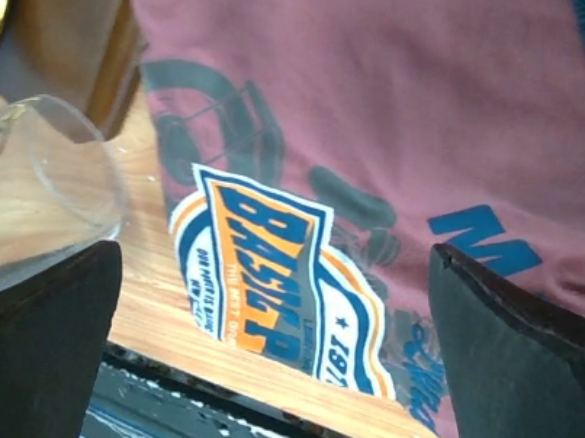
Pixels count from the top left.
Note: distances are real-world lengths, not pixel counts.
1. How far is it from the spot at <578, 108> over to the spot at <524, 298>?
0.055 m
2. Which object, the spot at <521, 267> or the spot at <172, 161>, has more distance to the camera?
the spot at <172, 161>
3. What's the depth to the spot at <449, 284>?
0.131 m
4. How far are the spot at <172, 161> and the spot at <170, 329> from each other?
0.157 m
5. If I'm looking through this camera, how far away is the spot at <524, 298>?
0.104 m
